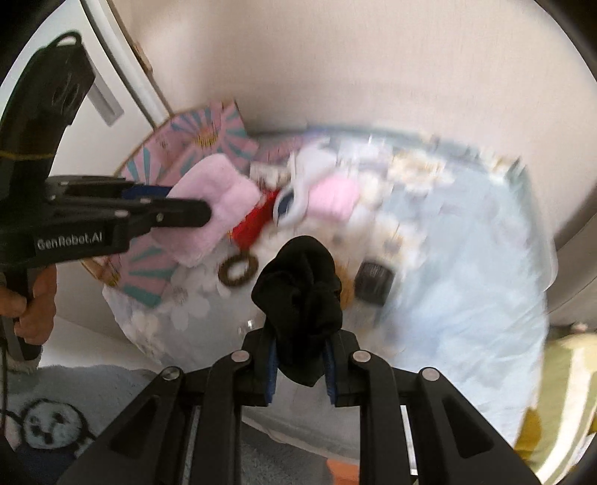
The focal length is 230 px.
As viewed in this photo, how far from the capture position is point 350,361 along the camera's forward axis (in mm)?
72

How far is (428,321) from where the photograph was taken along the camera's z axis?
0.189 m

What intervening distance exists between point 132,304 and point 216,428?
1.075 feet

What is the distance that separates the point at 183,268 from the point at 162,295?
0.050 m

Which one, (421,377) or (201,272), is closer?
(421,377)

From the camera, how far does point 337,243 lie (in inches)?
9.93

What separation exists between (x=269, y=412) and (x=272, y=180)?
0.918ft

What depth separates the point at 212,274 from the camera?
27.1cm

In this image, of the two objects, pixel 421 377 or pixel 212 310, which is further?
pixel 212 310

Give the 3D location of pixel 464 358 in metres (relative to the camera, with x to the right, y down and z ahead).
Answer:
(0.161, 0.104, 0.158)

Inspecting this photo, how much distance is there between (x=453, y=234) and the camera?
22.5 centimetres

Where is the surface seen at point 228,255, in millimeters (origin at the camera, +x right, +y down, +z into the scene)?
(-85, 6, 278)

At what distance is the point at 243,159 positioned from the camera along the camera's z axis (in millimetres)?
360

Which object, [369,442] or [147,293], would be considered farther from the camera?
[147,293]

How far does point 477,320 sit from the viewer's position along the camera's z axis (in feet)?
0.564

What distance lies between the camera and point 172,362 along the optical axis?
226mm

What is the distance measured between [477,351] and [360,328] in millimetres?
129

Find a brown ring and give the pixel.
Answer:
(239, 271)

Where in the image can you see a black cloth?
(299,295)
